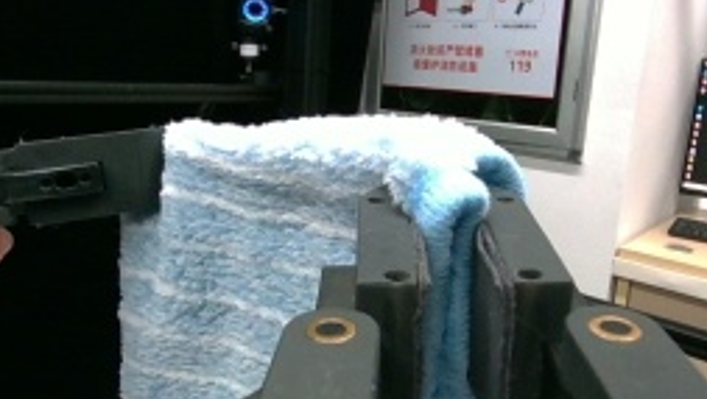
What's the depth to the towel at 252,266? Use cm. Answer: The camera is 17.0 cm from the towel at 252,266.
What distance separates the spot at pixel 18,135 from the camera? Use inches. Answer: It's about 45.3 in away.
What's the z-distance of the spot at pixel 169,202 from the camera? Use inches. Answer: About 7.1 in from the camera.
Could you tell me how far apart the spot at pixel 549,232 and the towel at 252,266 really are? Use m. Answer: Approximately 1.322 m.
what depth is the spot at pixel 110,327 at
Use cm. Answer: About 153.8 cm.
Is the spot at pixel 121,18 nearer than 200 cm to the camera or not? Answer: Yes.
